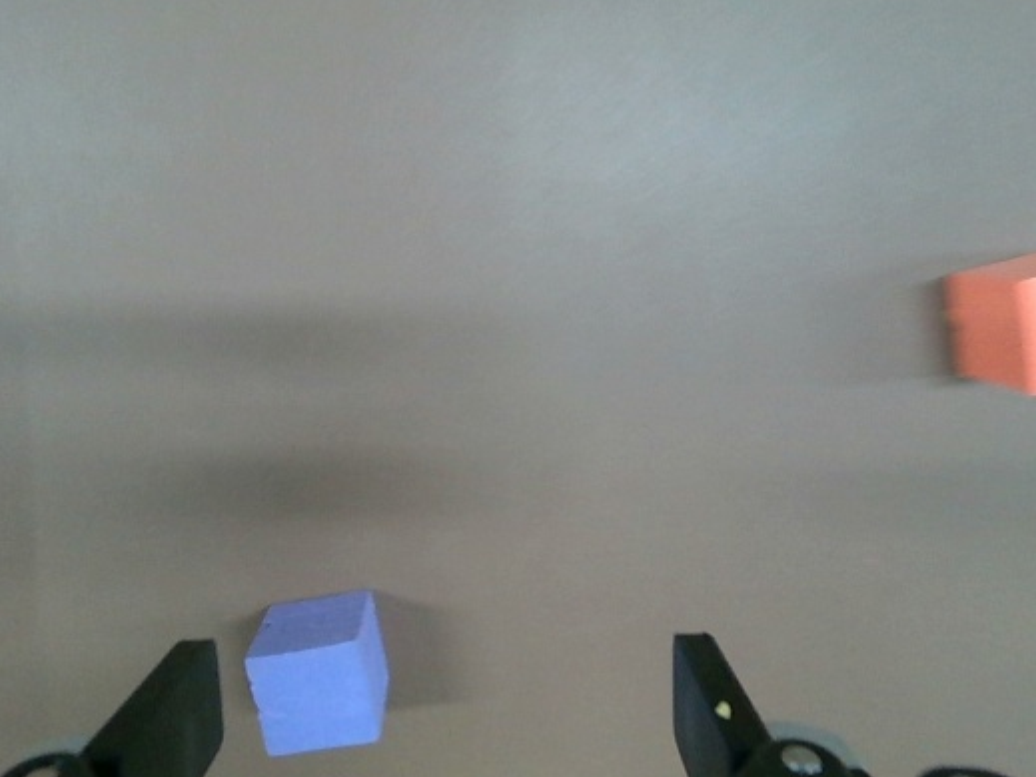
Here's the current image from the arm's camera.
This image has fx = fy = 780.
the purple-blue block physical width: 7.5 centimetres.
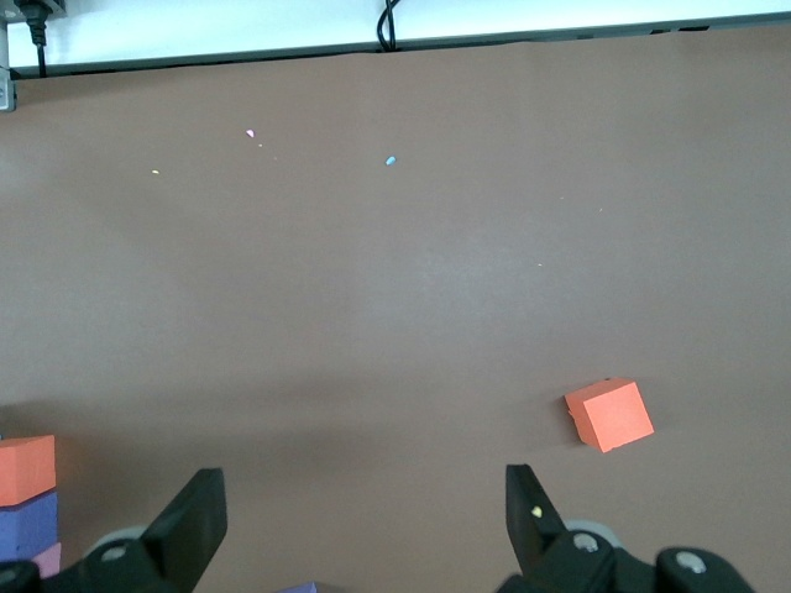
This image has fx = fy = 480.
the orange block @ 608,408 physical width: 7.8 centimetres.
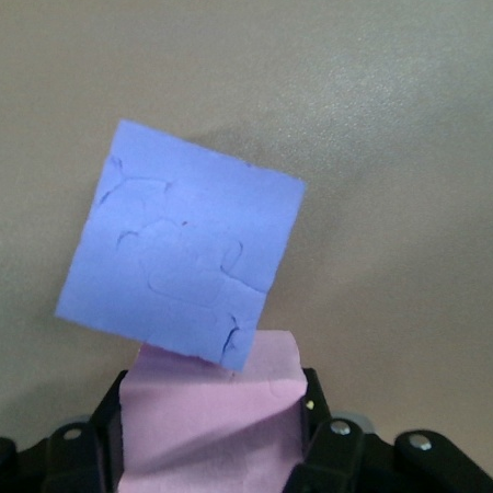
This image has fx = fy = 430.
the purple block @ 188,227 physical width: 5.8 centimetres.
